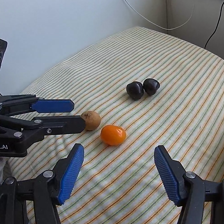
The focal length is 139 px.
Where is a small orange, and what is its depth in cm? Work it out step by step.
Position in the image: (113, 135)
Edges: (100, 133), (125, 138)
Span in pixels = sqrt((125 - 100)^2 + (138 - 133)^2) = 25 px
Actual span: about 2.9 cm
Distance from the camera = focal length * actual span / span in pixels = 139 * 2.9 / 25 = 16.1 cm
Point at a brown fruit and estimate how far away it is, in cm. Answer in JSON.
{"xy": [92, 120], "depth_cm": 16.8}
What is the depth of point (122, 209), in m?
0.114
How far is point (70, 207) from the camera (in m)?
0.121
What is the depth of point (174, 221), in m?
0.095
